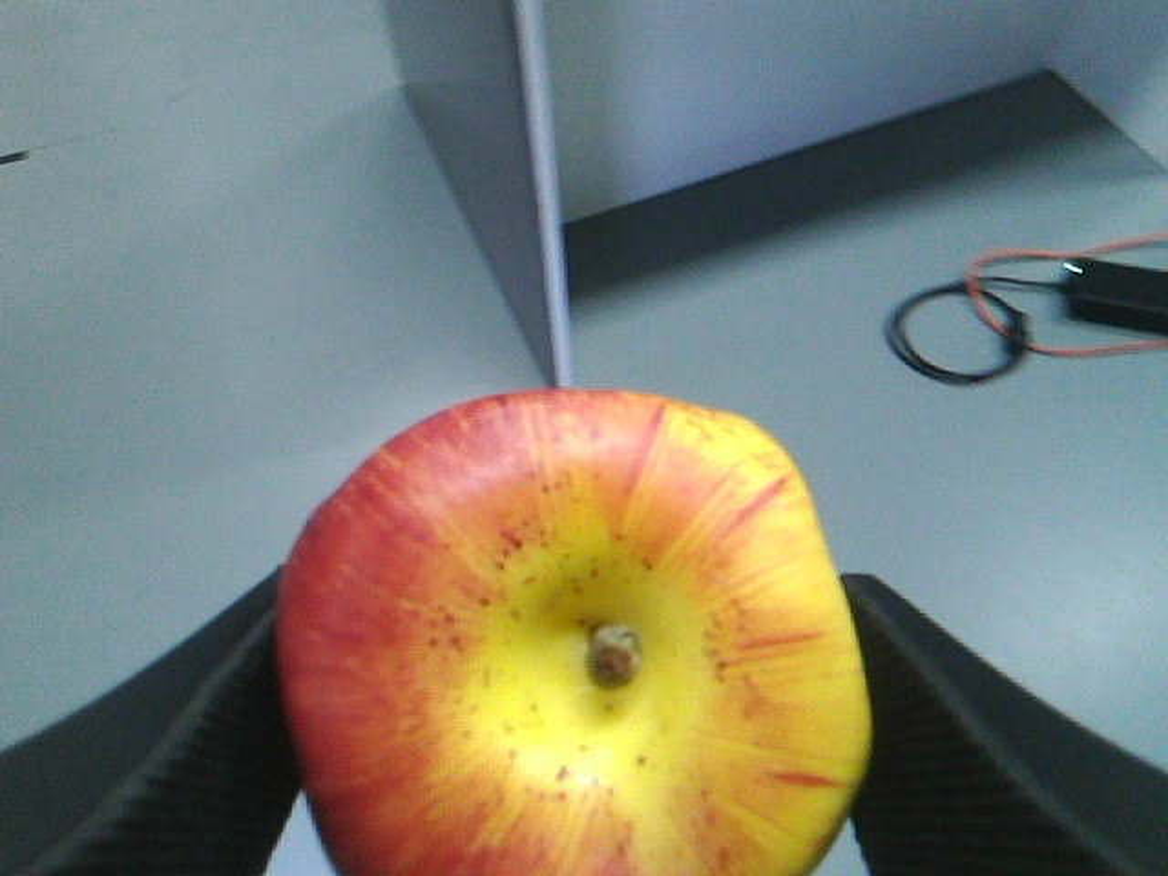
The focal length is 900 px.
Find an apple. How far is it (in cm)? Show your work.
Position in the image: (570, 652)
Edge pixels: (278, 632), (853, 632)
Apparent span = 853 - 278 = 575 px
Physical span ≈ 6.2 cm
Distance = focal length * physical span / apparent span = 900 * 6.2 / 575 = 9.7 cm
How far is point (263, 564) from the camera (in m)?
1.173
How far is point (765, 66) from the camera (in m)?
1.414
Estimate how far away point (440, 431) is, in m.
0.102
